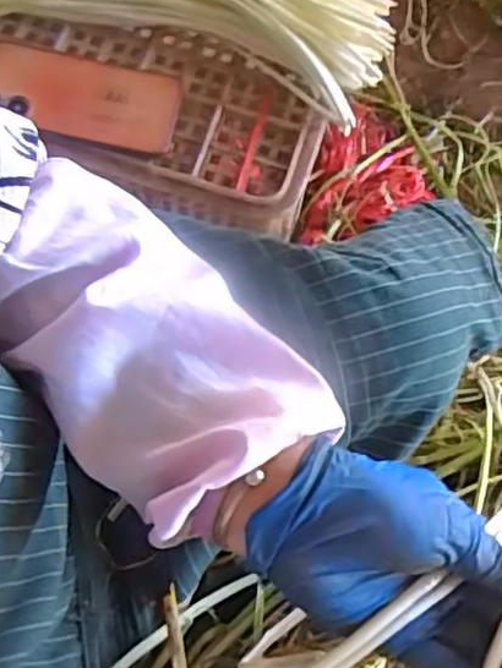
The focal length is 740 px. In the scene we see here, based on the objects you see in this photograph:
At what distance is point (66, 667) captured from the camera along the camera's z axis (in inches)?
16.28

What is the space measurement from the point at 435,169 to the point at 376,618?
718 millimetres

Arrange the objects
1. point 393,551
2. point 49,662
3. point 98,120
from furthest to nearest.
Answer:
point 98,120 > point 49,662 > point 393,551

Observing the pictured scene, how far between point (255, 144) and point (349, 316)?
10.60 inches

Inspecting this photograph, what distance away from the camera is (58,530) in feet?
1.31

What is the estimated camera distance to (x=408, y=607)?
29.6cm

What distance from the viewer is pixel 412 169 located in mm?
905

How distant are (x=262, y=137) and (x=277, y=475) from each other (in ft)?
1.34

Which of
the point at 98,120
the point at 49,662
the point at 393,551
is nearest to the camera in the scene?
the point at 393,551

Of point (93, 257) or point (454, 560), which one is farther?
point (93, 257)

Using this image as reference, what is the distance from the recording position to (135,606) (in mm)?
446

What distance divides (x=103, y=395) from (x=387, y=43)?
44.8 cm

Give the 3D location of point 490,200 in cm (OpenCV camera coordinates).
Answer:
(29.1, -16.3, 90.5)

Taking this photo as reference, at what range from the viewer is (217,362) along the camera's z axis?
1.030 feet

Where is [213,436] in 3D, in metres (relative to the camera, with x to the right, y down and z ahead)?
(-0.014, 0.039, 0.284)

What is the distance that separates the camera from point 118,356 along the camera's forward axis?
0.31 metres

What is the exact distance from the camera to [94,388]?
31.1cm

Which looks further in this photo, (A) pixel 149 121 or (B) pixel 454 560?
(A) pixel 149 121

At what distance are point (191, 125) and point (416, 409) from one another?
0.33 metres

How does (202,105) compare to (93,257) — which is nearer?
(93,257)

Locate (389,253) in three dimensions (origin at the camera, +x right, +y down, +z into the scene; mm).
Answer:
(82, -47, 438)

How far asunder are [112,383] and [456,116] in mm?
758

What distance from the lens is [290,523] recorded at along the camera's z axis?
28.1 centimetres
